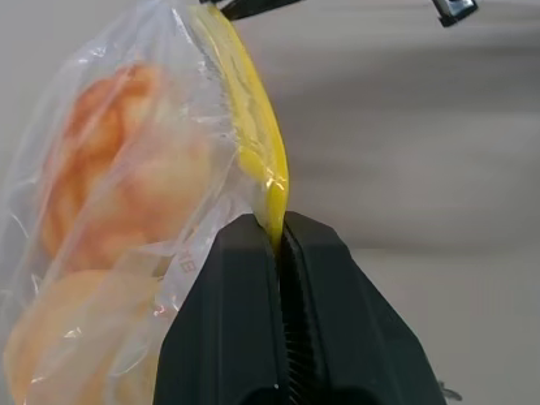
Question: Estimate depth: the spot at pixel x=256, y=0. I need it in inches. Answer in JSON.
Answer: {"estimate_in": 8}

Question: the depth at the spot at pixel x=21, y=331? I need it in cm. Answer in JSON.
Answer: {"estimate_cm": 17}

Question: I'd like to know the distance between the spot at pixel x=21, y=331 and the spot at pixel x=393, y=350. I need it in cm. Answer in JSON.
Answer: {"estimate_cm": 15}

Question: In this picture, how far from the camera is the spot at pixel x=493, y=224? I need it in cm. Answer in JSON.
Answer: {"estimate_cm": 21}

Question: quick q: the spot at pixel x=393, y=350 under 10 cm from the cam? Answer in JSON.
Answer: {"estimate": true}

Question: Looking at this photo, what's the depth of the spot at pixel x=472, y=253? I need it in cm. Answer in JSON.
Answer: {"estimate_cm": 20}

